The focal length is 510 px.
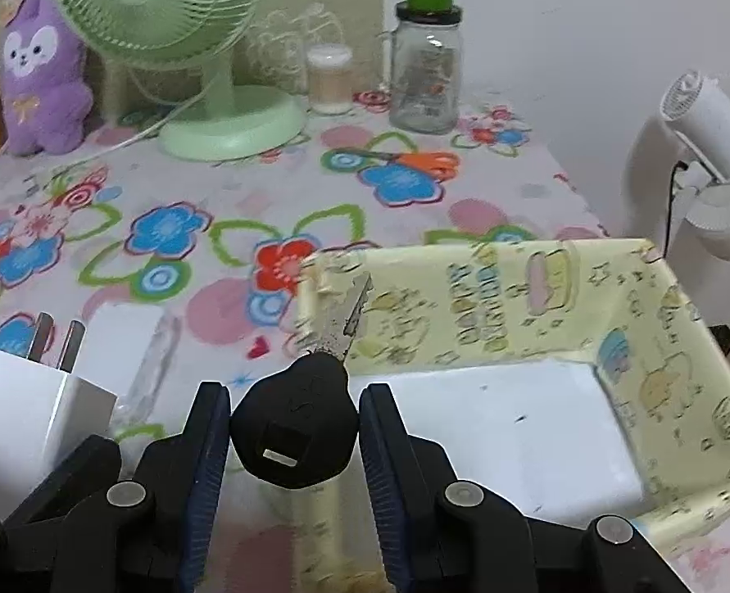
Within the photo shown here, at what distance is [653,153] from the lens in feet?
2.498

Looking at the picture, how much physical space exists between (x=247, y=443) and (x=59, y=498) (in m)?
0.047

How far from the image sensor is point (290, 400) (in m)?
0.121

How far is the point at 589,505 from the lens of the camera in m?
0.239

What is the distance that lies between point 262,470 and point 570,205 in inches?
16.48

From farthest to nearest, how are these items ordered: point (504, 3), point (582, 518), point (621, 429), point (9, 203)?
point (504, 3)
point (9, 203)
point (621, 429)
point (582, 518)

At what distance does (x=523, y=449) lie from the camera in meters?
0.264

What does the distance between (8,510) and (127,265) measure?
1.035ft

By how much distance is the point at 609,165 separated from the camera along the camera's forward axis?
770 mm

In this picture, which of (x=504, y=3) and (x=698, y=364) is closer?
(x=698, y=364)

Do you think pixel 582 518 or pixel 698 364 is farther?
pixel 582 518

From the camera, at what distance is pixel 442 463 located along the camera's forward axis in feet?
0.305

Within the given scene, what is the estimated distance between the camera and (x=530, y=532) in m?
0.078

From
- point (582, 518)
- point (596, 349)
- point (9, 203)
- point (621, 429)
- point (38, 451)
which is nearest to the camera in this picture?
point (38, 451)

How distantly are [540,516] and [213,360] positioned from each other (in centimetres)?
21.9

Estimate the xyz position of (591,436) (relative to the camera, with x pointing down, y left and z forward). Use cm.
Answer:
(8.2, -13.5, 26.9)

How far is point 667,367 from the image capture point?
8.92 inches

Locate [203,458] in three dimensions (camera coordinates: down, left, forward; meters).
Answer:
(0.032, 0.030, 0.091)

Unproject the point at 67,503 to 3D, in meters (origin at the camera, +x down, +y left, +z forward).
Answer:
(0.048, 0.065, 0.092)

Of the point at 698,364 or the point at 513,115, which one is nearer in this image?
the point at 698,364

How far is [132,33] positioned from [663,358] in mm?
468

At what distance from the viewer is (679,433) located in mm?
212

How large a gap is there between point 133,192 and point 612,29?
685 millimetres
